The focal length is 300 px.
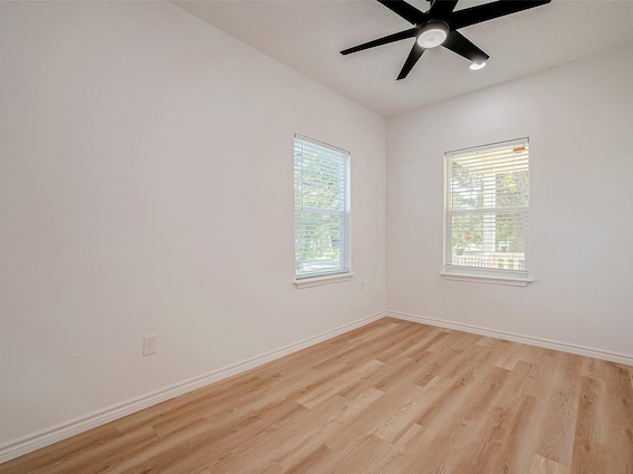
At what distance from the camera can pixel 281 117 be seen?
287 centimetres

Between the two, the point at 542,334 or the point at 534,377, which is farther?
the point at 542,334

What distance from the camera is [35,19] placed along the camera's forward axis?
1592 mm

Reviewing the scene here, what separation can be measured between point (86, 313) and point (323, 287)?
211cm

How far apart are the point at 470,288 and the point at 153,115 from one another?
3613 mm

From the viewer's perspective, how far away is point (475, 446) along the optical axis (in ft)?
5.42

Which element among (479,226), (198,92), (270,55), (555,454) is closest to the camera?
(555,454)

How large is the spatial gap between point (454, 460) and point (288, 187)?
2347mm

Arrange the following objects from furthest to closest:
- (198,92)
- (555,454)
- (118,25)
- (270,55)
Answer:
(270,55) > (198,92) > (118,25) > (555,454)

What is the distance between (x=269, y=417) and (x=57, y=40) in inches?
99.2

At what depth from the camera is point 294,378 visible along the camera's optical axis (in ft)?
7.97

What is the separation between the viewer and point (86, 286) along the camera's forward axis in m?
1.76

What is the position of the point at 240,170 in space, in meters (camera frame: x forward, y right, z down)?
(2.53, -0.64, -0.56)

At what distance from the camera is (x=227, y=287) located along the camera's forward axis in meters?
2.45

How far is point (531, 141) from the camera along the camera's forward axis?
3.18 metres

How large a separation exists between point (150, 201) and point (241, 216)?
2.36ft

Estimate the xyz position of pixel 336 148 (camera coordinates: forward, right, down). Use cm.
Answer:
(349, 23, -102)

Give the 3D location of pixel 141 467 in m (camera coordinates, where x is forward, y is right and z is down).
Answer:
(1.48, -0.87, 1.14)

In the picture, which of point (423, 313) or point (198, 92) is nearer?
point (198, 92)

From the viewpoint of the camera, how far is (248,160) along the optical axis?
102 inches

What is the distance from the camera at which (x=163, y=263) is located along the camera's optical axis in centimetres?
208

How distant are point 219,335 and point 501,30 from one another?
3319mm

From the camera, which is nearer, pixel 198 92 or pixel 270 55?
pixel 198 92
